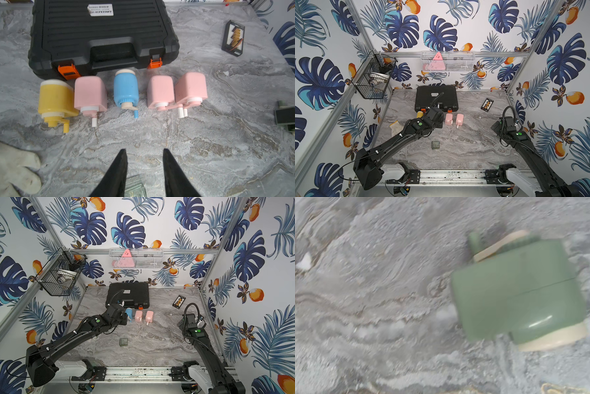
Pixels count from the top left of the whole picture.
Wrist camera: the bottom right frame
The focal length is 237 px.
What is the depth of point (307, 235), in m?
0.281
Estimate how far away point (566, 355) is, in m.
0.196
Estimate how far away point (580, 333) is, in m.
0.154
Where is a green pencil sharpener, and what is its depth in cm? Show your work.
Location: (515, 293)
Edge pixels: (452, 294), (580, 287)
Span in the image = √((580 − 452)² + (294 − 287)²) = 128 px
Physical span ≈ 8.5 cm
Depth = focal length × physical span ÷ span in the image = 237 × 8.5 ÷ 128 = 15.7 cm
